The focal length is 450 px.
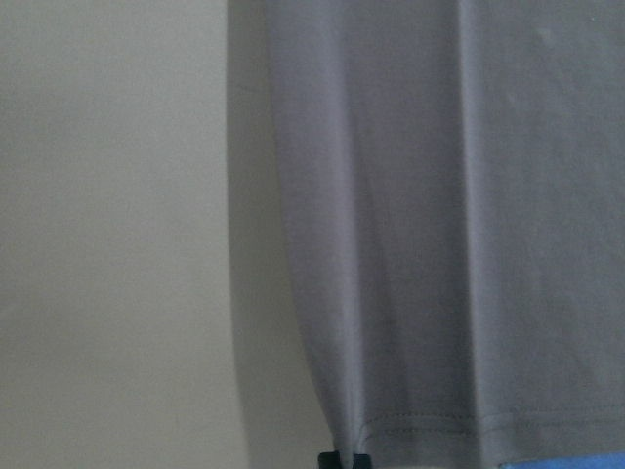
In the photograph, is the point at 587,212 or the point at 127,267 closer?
the point at 127,267

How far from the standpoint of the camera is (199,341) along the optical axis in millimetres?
181

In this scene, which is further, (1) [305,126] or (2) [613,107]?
(2) [613,107]

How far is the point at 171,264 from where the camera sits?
0.597ft

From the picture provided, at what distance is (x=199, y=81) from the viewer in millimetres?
191

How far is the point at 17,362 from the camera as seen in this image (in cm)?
16.8

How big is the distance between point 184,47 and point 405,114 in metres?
0.102

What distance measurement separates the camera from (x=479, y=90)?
8.64 inches

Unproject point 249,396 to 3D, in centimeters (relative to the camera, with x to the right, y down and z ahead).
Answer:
(-2.5, 6.4, 18.3)

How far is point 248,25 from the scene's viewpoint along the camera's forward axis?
0.649 ft

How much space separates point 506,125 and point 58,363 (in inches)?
8.76

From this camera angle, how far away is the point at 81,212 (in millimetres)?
178

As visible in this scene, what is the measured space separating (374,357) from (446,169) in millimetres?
92

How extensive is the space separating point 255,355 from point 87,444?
0.229 feet

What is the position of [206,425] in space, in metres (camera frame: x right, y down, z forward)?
(-0.042, 0.074, 0.179)

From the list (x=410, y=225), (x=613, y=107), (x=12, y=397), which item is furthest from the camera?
(x=613, y=107)

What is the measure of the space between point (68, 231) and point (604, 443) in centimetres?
24.9

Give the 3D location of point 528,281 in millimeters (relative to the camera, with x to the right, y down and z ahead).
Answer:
(102, 21, 214)

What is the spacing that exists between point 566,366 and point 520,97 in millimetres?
132

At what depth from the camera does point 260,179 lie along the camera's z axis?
0.630 ft

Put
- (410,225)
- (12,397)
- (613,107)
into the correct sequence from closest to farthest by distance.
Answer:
(12,397), (410,225), (613,107)

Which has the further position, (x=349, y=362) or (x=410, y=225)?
(x=410, y=225)

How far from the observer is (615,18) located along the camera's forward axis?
0.236 m
